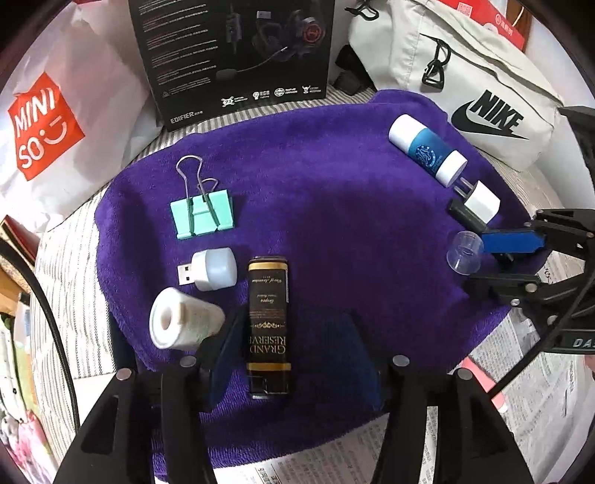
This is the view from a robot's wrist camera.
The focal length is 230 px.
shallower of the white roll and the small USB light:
white roll
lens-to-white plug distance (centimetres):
14.0
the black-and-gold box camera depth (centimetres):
11.4
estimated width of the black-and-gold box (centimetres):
2.0
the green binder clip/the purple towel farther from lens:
purple towel
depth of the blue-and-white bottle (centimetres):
16.1
